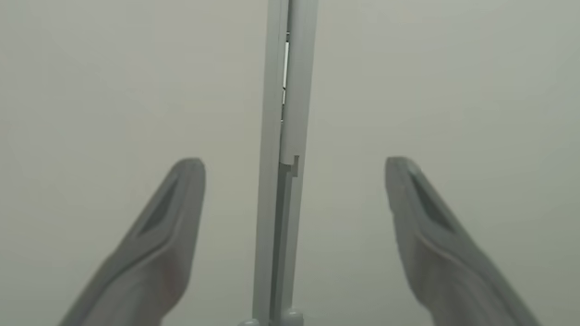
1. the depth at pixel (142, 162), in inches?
23.9 in
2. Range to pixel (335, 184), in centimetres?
73.4 cm
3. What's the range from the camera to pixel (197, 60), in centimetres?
60.1 cm
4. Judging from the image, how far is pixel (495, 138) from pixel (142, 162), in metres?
0.598 m
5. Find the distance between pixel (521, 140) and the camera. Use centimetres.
82.9 cm
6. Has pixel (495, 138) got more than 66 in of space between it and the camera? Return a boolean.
false
